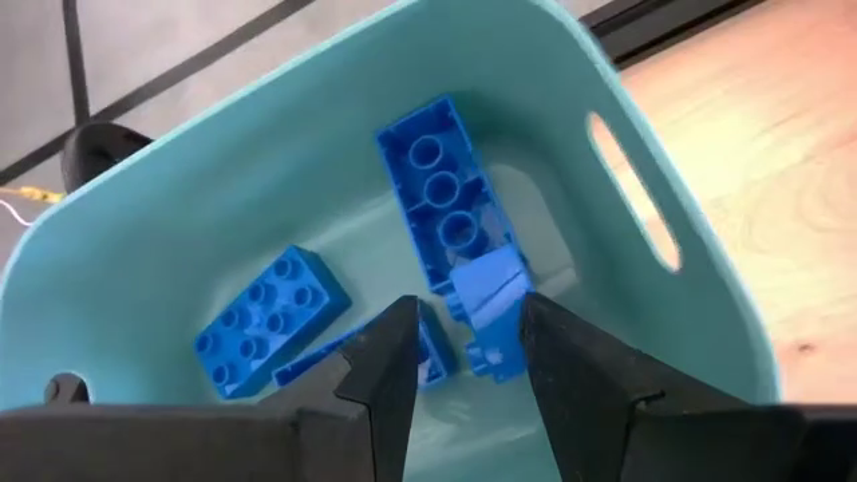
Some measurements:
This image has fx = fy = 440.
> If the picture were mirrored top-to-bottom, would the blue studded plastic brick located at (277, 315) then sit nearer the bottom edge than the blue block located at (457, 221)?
No
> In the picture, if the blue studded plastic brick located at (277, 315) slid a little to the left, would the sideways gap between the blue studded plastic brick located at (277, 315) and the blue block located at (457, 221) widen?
Yes
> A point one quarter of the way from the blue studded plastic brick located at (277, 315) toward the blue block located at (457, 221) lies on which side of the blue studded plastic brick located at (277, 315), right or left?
Right
